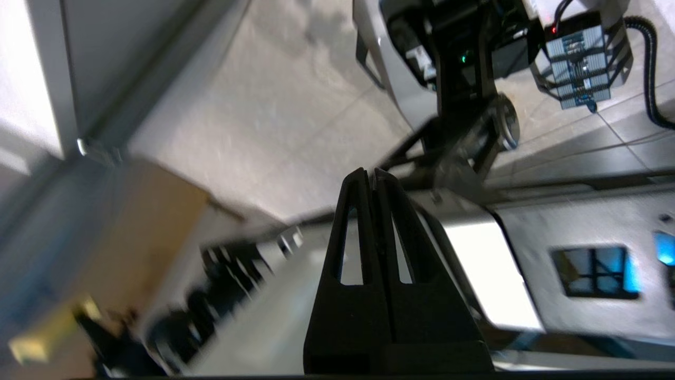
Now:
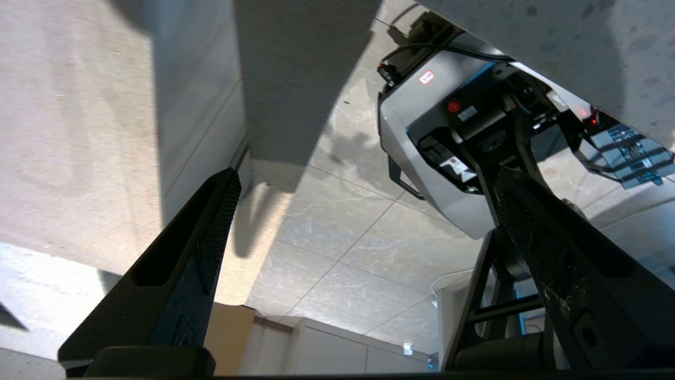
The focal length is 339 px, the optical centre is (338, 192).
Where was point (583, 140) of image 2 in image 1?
[540, 50]
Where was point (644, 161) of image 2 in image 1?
[585, 81]
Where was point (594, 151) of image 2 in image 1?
[546, 63]
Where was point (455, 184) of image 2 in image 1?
[416, 77]
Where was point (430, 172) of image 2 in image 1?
[394, 57]
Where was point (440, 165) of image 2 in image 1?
[406, 54]
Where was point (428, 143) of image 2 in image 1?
[399, 26]
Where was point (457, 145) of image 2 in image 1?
[427, 35]
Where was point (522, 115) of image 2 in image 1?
[492, 15]
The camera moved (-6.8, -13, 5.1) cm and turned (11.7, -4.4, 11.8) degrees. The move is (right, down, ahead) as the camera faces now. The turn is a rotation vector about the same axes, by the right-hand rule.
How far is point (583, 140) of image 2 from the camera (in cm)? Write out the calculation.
In image 1: (540, 50)
Lens distortion: small
With the camera's turn undone = (540, 50) rotated by (-11.7, 4.4, -11.8) degrees = (534, 82)
Disparity in y = 82 − 140 = -58 px
Pixels from centre = 82 − 192 = -110 px
Depth = (focal length × move down − pixels from centre × move ahead) / disparity = (339 × (-13) − (-110) × 5.1) / (-58) = (-4407 − (-561)) / (-58) = -3846 / (-58) = 66.3 cm
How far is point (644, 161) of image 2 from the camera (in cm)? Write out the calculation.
In image 1: (585, 81)
Lens distortion: small
With the camera's turn undone = (585, 81) rotated by (-11.7, 4.4, -11.8) degrees = (589, 100)
Disparity in y = 100 − 161 = -61 px
Pixels from centre = 100 − 192 = -92 px
Depth = (focal length × move down − pixels from centre × move ahead) / disparity = (339 × (-13) − (-92) × 5.1) / (-61) = (-4407 − (-469.2)) / (-61) = -3937.8 / (-61) = 64.6 cm
